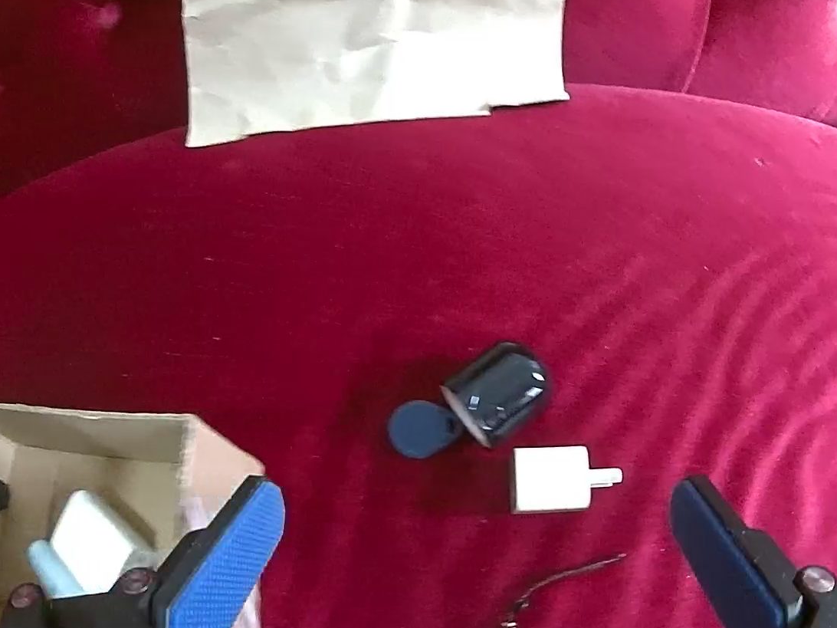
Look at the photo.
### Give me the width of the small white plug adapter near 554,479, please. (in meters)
Maybe 0.026 meters.

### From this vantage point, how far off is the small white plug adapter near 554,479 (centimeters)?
Approximately 18.2 centimeters.

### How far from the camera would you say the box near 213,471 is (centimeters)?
The camera is 15.8 centimeters from the box near 213,471.

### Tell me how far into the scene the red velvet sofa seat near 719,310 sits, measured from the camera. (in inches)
It's 9.8 inches away.

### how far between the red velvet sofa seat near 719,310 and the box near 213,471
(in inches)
About 10.5 inches.

